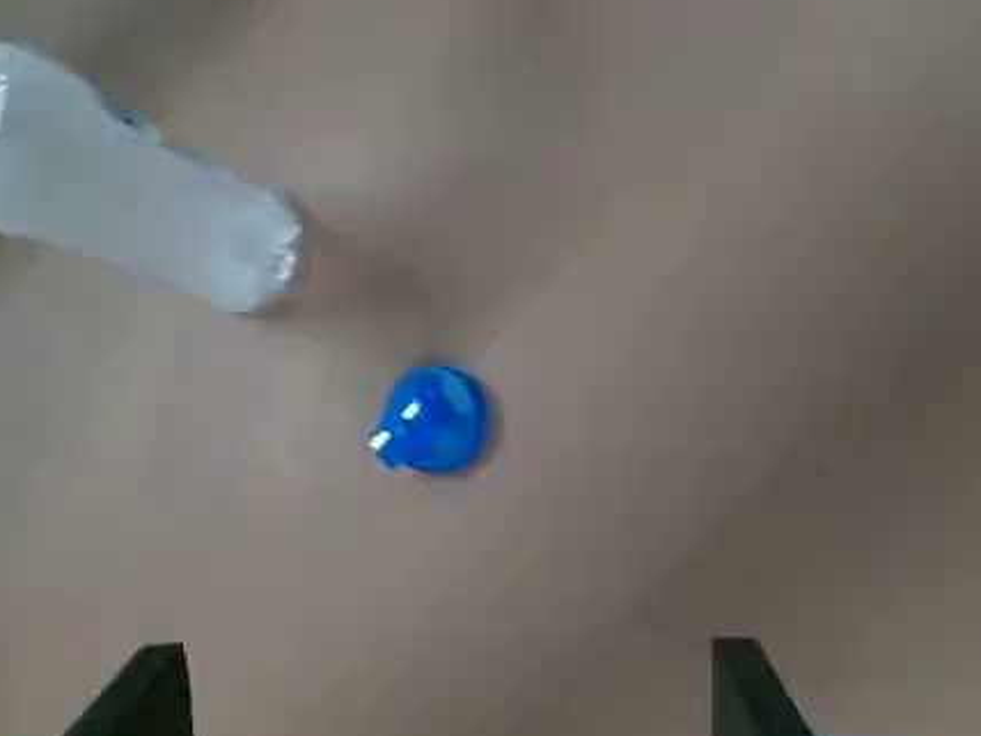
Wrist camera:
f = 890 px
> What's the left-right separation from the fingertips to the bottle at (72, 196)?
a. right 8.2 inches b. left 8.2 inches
b.
